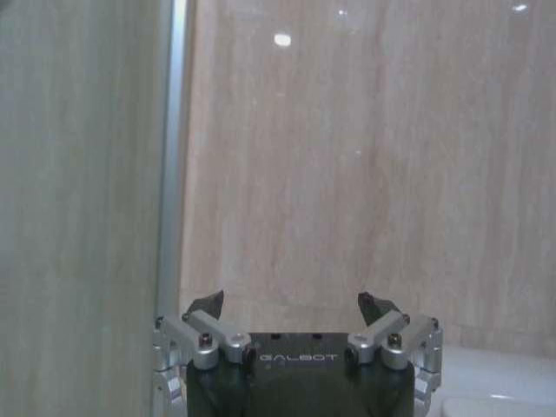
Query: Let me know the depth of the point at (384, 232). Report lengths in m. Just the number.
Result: 0.540
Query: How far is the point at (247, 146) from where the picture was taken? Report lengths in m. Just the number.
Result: 0.558
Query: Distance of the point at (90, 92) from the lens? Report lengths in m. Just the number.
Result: 0.521
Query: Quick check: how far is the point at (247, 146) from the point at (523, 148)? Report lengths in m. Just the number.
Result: 0.534
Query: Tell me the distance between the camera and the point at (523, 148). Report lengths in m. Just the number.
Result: 0.537
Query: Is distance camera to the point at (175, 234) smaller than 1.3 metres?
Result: yep
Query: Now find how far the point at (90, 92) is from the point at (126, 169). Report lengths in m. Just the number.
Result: 0.129
